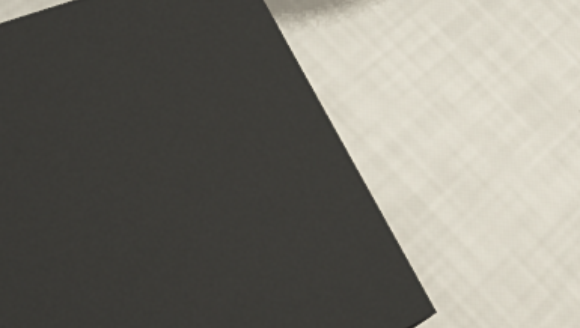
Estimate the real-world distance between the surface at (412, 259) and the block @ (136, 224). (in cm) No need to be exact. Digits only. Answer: 7
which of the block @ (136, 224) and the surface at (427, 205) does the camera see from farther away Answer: surface at (427, 205)
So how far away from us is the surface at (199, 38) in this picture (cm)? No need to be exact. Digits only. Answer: 12
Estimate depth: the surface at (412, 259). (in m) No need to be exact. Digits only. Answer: 0.17
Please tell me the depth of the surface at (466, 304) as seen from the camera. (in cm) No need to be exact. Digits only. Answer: 17
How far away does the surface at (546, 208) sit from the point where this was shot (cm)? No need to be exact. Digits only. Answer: 18
